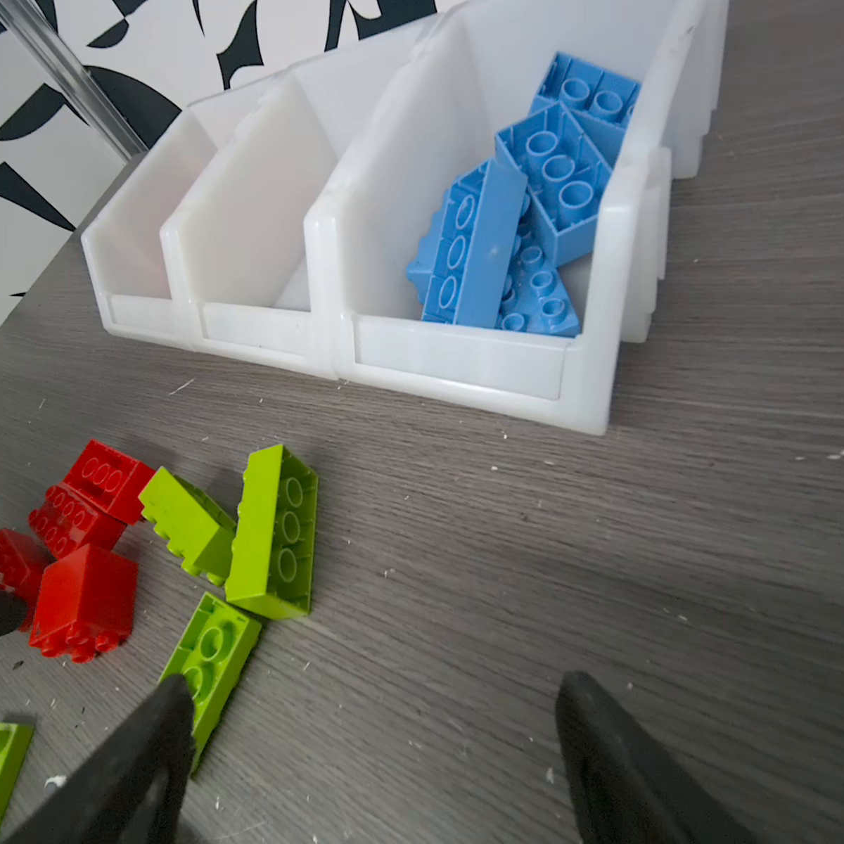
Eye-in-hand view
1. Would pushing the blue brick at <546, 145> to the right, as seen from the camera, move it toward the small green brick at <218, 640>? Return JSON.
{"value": "no"}
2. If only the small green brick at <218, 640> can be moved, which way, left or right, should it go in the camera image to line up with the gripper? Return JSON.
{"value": "right"}
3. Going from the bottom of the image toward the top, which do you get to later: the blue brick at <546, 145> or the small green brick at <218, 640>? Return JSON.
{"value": "the blue brick"}
